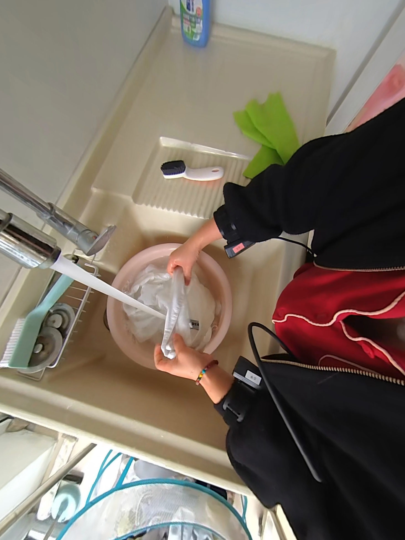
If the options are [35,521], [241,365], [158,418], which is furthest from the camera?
[35,521]

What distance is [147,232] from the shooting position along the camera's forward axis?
638mm

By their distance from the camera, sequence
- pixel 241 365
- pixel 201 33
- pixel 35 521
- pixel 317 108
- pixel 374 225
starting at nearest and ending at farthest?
pixel 374 225, pixel 241 365, pixel 201 33, pixel 317 108, pixel 35 521

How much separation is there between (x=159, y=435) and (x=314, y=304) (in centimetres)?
36.4

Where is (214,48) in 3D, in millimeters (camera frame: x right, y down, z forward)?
(42, -795, 674)

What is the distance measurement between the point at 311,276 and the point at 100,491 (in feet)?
3.918

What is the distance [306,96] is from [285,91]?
0.096 metres

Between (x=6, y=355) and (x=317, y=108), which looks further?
(x=317, y=108)

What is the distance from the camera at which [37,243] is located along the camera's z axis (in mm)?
153

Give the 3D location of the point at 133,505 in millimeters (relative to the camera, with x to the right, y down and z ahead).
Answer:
(-296, 1013, 807)

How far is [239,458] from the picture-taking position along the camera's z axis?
10.75 inches

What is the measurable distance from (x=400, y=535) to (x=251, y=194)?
1.314 ft

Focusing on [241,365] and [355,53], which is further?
[355,53]

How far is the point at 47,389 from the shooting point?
0.366 metres

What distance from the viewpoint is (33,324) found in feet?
1.302

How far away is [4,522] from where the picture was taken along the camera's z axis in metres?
0.361

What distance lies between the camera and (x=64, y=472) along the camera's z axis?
499 mm

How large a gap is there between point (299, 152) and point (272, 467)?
458mm

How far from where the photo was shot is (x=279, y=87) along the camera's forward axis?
2.520 ft

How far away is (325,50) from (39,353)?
4.015 ft

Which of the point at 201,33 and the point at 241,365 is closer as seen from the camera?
the point at 241,365

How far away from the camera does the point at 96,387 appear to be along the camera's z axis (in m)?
0.427

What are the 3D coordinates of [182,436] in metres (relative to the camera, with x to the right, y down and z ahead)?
(-0.037, 0.314, 0.354)
